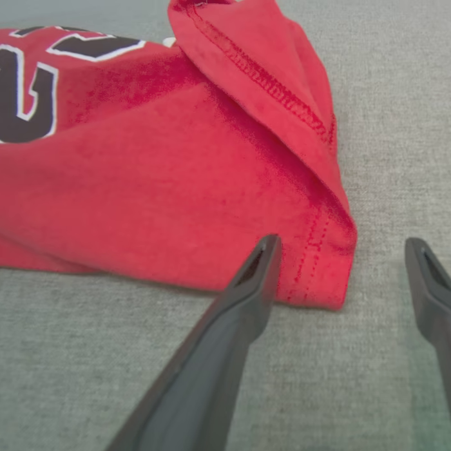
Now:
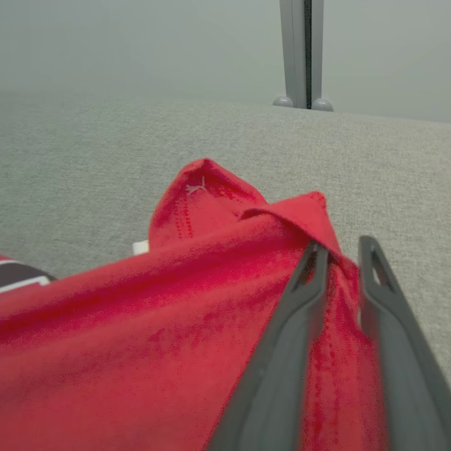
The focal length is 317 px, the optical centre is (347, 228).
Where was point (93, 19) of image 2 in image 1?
out of view
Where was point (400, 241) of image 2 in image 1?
[359, 35]
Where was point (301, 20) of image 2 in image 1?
out of view
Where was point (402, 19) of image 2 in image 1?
out of view
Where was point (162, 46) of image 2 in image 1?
out of view
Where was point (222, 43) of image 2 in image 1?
out of view
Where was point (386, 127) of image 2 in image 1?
out of view
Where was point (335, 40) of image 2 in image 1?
out of view
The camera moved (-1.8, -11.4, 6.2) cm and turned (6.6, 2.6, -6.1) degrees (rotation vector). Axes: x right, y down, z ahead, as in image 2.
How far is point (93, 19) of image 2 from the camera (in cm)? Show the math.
Same point in image 1: out of view, so can't triangulate
Depth ≈ 49.2 cm
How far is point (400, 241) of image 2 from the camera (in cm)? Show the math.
Same point in image 1: (359, 35)
Lens distortion: small
With the camera's turn undone = (359, 35) rotated by (-6.6, -2.6, 6.1) degrees = (362, 84)
Disparity in y = 84 - 241 = -157 px
Pixels from centre = 84 - 228 = -144 px
Depth = (focal length * move down - pixels from centre * move ahead) / disparity = (317 * (-11.4) - (-144) * 6.2) / (-157) = (-3613.8 - (-892.8)) / (-157) = -2721 / (-157) = 17.3 cm
